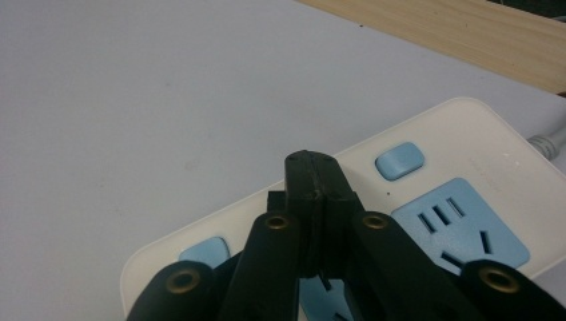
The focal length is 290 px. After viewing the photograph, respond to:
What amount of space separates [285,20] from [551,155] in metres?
0.173

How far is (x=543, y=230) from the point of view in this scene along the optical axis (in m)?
0.100

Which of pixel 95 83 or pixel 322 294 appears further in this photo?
pixel 95 83

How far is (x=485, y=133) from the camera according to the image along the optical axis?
11.9 centimetres

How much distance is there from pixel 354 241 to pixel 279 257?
0.019 meters

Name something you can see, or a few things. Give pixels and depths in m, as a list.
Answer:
- power strip [466,146]: 0.116 m
- blue button [399,159]: 0.114 m
- blue socket [461,232]: 0.101 m

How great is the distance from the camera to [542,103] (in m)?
0.157

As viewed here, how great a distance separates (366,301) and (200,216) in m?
0.099

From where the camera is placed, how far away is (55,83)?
200 mm

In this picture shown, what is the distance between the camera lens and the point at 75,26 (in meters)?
0.230

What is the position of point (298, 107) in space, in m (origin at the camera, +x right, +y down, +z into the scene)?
(0.009, -0.031, 0.171)

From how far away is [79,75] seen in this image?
20.2cm

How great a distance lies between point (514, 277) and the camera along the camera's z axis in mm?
57

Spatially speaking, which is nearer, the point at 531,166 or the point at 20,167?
the point at 531,166

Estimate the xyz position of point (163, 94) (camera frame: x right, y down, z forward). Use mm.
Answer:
(-76, -42, 185)

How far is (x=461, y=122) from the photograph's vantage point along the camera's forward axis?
122mm

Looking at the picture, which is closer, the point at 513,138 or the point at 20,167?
the point at 513,138

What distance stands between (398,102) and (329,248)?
4.68 inches
